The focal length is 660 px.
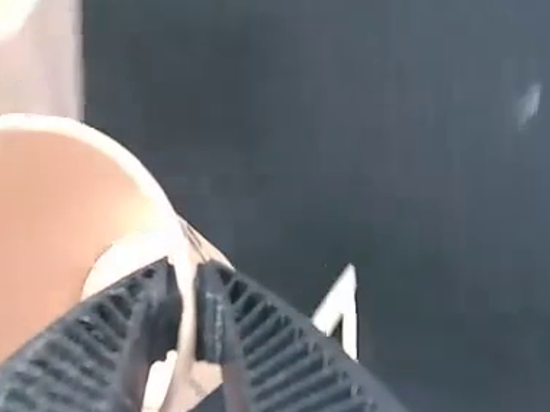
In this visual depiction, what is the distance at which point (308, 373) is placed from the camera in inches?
4.04

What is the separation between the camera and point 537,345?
33.3 centimetres

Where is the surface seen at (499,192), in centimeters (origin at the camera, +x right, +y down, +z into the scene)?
(11.5, -0.7, 35.0)

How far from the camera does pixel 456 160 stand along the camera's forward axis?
350 mm

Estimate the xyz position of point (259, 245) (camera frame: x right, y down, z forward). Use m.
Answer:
(-0.008, 0.019, 0.321)

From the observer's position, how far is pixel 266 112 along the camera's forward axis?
0.339m

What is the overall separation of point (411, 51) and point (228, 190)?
0.130 meters

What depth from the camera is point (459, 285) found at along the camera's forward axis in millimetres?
333

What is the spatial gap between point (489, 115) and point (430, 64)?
0.136ft

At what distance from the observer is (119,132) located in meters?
0.322

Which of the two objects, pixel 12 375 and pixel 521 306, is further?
pixel 521 306

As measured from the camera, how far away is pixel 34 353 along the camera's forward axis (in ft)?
0.322

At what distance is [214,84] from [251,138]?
0.035 metres

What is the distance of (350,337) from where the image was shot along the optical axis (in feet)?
1.043

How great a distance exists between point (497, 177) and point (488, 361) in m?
0.093

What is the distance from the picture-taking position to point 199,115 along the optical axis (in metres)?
0.332

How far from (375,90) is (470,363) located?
0.470 ft

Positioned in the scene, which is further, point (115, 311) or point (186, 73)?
point (186, 73)

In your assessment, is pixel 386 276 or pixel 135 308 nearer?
pixel 135 308

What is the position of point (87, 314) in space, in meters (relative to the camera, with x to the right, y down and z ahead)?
(-0.031, 0.018, 0.108)
